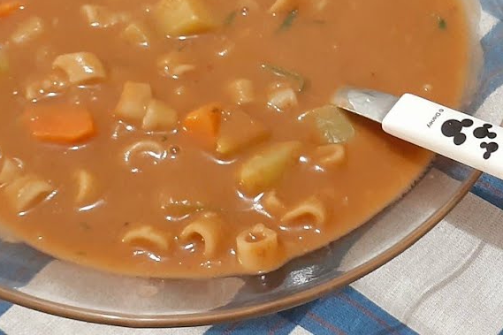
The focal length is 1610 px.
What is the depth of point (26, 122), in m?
0.522
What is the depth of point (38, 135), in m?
0.518
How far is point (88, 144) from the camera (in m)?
0.519
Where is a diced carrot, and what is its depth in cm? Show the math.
Location: (59, 124)
Endpoints: (23, 118), (95, 129)
Size in the image = sqrt((95 - 23)**2 + (129 - 118)**2) = 73 px
Physical size ~ 2.4 cm
Depth = focal length * physical size / size in the image = 1610 * 2.4 / 73 = 52.9 cm
